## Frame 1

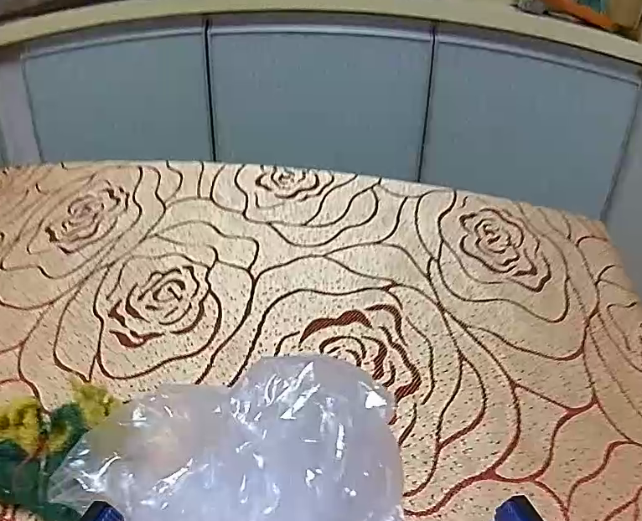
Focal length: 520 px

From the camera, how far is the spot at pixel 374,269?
Its depth is about 27.2 cm.
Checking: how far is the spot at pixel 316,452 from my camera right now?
Approximately 9.4 cm.
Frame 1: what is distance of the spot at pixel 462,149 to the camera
87.8 cm from the camera.
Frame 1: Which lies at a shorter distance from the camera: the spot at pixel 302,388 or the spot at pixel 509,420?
Pretty sure it's the spot at pixel 302,388.
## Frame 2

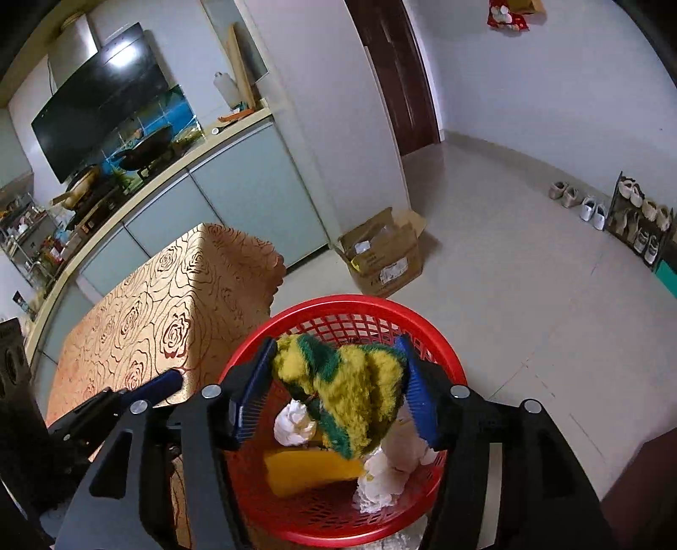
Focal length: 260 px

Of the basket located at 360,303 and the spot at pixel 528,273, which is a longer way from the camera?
The spot at pixel 528,273, it's more distant.
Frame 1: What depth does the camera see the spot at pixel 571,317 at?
The depth is 24.5 cm.
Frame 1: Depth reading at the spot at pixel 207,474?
9.7 cm or so.
